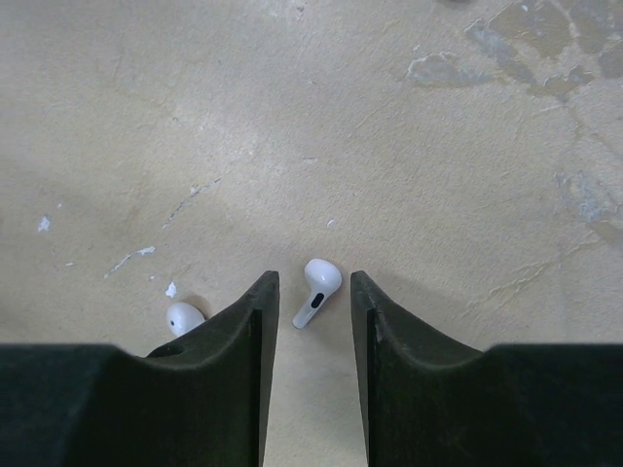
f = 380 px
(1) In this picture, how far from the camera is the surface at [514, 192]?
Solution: approximately 0.157 meters
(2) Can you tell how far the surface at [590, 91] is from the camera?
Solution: approximately 0.149 meters
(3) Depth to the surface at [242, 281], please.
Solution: approximately 0.175 meters
